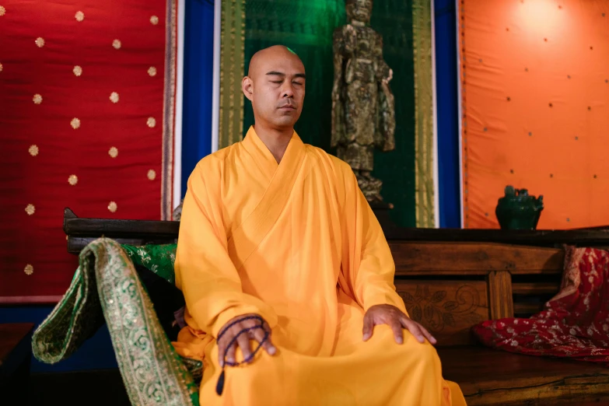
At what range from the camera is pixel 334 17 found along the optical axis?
12.6 feet

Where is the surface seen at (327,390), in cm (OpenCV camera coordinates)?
(6, 51, 144)

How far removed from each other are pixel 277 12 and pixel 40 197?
1991 millimetres

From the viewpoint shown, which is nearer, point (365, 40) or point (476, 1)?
point (365, 40)

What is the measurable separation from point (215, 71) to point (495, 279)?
2184 millimetres

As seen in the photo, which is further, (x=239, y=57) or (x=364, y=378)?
(x=239, y=57)

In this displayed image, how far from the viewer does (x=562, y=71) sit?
4.40 meters

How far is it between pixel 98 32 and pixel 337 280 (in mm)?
2355

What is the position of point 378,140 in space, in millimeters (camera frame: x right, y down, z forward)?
(494, -418, 3523)

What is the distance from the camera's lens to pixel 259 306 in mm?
1574

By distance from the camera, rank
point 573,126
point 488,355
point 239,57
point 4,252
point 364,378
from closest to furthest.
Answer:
point 364,378
point 488,355
point 4,252
point 239,57
point 573,126

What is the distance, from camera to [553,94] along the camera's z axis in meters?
4.35

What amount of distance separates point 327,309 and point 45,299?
200cm

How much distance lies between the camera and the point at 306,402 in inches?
55.4

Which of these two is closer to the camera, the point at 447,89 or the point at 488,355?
the point at 488,355

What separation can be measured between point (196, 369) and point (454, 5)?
3634mm

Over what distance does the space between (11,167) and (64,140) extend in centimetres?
32

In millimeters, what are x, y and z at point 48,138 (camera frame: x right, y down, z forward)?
(-1513, -380, 3119)

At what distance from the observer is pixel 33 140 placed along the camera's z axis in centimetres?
309

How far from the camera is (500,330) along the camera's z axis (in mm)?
2615

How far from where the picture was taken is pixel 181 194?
3.37m

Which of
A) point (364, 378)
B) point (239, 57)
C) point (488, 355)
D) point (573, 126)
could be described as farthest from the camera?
point (573, 126)

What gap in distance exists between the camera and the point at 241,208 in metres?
1.82
